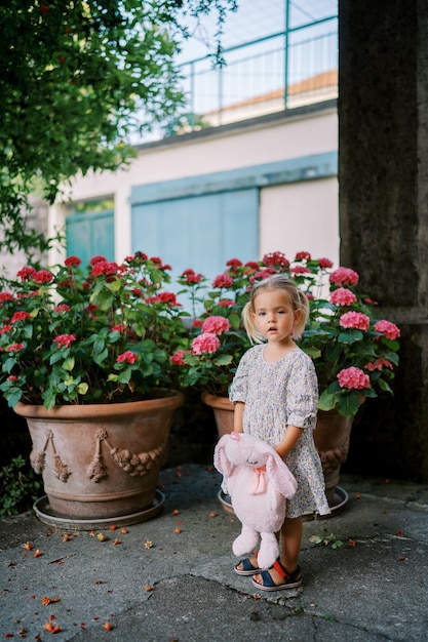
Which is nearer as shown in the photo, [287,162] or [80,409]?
[80,409]

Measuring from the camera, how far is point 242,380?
247 cm

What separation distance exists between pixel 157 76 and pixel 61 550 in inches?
135

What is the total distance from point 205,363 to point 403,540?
1199 mm

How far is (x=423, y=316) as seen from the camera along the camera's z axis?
3555 mm

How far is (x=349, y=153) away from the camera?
3.77 meters

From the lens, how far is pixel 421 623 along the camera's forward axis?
1.96 meters

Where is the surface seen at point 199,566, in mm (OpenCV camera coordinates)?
(-58, 997, 2451)

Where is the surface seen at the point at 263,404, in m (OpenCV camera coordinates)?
(0.19, 0.32, 2.33)

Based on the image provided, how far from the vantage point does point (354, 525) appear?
289 centimetres

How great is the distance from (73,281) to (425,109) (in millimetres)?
2246

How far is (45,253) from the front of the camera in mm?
10320

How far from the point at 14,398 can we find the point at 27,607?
3.39 ft

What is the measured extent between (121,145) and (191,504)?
347 cm

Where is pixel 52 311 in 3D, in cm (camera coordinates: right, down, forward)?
(-81, -5, 306)

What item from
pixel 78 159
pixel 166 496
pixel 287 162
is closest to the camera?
pixel 166 496

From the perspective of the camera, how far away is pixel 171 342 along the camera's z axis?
3359 mm

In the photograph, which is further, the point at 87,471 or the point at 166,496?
the point at 166,496

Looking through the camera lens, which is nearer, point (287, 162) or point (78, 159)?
point (78, 159)

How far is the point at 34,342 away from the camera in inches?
119

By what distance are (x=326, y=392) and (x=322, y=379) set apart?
0.89ft

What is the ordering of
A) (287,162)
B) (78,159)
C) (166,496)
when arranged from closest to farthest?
(166,496), (78,159), (287,162)

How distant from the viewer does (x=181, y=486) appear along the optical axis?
363 cm
